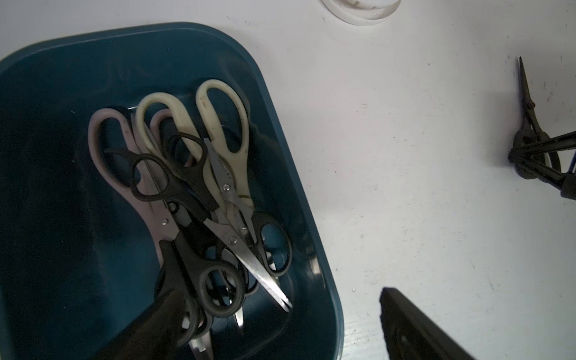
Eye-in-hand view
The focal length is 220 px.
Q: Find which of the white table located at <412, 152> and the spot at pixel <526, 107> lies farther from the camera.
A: spot at pixel <526, 107>
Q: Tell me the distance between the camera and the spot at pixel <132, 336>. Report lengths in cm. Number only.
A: 6.7
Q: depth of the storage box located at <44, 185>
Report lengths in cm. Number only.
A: 13.9
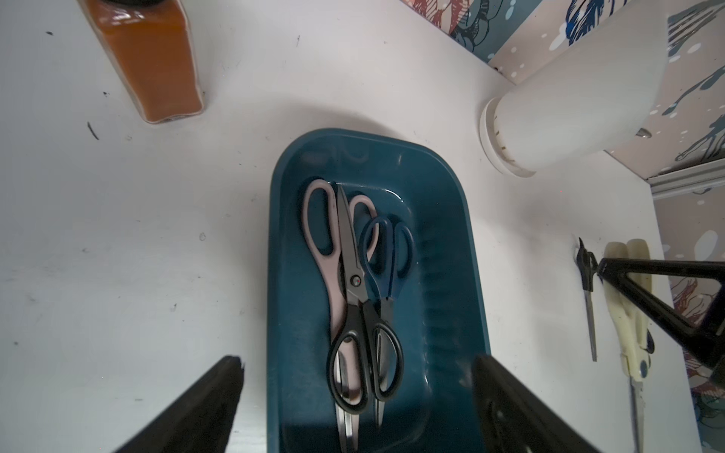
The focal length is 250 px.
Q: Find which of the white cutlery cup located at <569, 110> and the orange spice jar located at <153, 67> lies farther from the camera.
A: white cutlery cup
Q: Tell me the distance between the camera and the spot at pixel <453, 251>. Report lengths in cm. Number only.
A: 22.7
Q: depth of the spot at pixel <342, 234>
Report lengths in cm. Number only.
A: 22.2
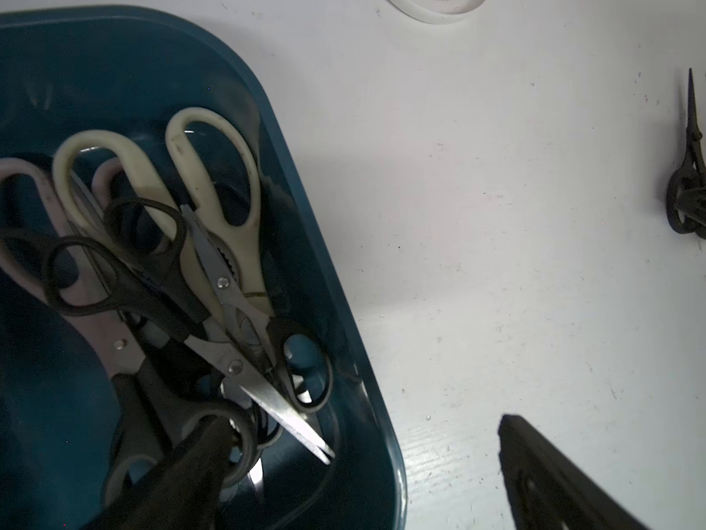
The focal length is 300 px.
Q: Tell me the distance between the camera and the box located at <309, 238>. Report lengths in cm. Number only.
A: 12.6
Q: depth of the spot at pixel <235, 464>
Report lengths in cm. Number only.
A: 13.8
